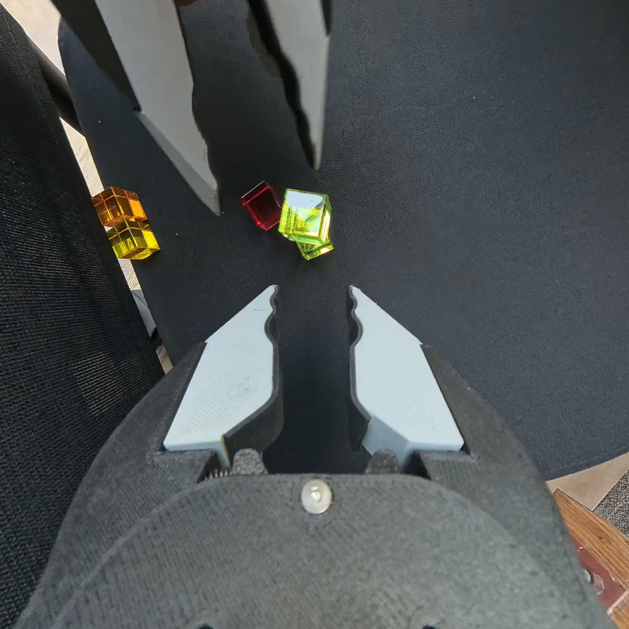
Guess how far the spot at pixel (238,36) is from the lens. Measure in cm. 20 centimeters
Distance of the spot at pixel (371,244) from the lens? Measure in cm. 21 centimeters
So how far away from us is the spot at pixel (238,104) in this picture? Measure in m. 0.21 meters
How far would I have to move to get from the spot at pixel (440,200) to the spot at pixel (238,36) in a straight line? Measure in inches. 8 inches
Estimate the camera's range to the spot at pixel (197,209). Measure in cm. 23 centimeters
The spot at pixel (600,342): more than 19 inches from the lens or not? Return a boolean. False
